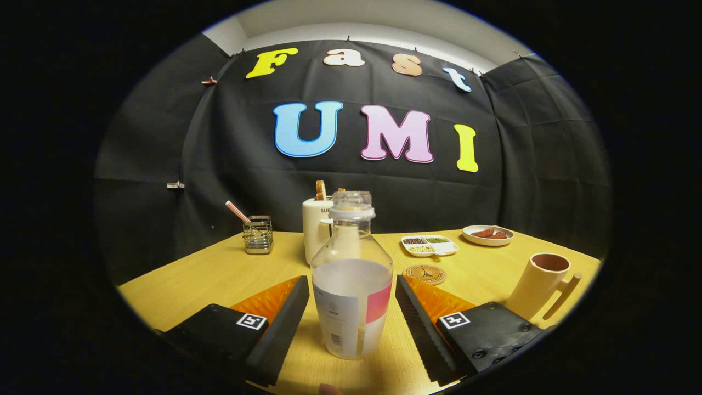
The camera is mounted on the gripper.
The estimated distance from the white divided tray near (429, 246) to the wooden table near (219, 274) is 51.7 cm.
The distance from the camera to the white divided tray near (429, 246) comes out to 45.3 cm.
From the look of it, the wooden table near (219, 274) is 25.7 cm from the camera.
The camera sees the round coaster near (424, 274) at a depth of 30.2 cm.
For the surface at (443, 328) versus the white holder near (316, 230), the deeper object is the white holder near (316, 230).
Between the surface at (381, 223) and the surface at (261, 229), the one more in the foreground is the surface at (261, 229).
